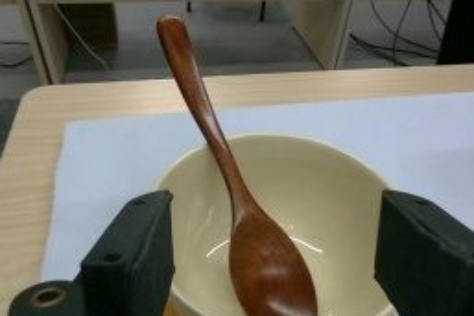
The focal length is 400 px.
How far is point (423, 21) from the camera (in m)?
2.261
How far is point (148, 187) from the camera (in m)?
0.287
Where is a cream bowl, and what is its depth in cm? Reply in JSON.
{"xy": [316, 187], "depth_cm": 22.8}
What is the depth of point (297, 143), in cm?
22.1
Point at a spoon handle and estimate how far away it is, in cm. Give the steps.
Location: (170, 28)
Edges: (166, 18), (240, 207)
Size in pixels = √((240 − 166)² + (207 − 18)²) = 203 px
Physical size ≈ 11.0 cm
Distance from the camera = focal length × physical size ÷ size in pixels = 400 × 11.0 ÷ 203 = 21.7 cm
